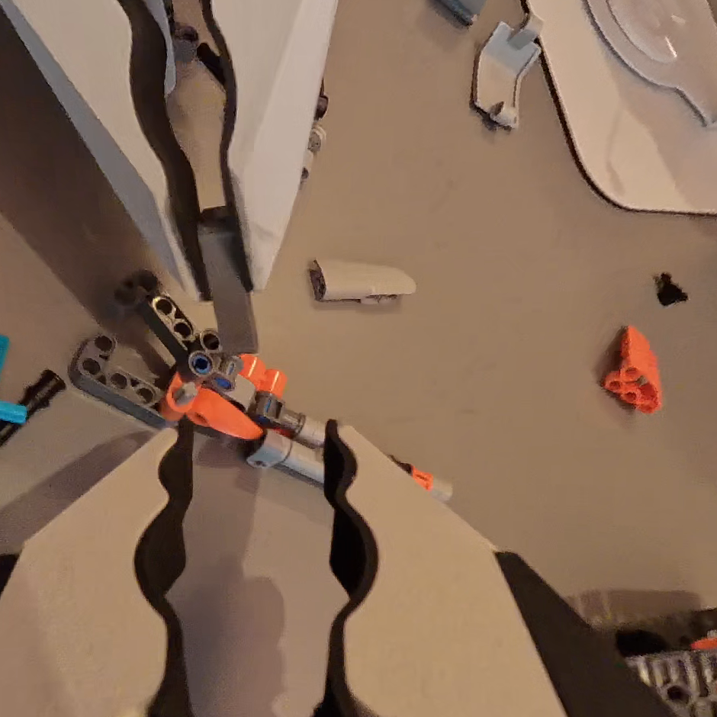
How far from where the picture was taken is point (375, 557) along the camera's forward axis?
0.296ft

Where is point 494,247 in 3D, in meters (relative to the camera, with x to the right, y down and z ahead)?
(0.053, -0.040, 0.285)

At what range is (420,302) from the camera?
250mm

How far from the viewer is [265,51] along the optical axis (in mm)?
120

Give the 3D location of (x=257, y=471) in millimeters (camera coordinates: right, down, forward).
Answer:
(-32, 37, 185)

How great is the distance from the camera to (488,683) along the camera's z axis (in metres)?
0.070

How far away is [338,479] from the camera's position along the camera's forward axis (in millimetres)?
121

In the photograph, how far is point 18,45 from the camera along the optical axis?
200mm

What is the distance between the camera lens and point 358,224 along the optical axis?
0.248 meters

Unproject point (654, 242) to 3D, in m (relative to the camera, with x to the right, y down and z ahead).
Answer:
(0.142, -0.049, 0.351)

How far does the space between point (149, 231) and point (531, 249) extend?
7.95 inches

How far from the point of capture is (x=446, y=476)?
0.736 ft

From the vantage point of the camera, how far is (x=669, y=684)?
16.9cm
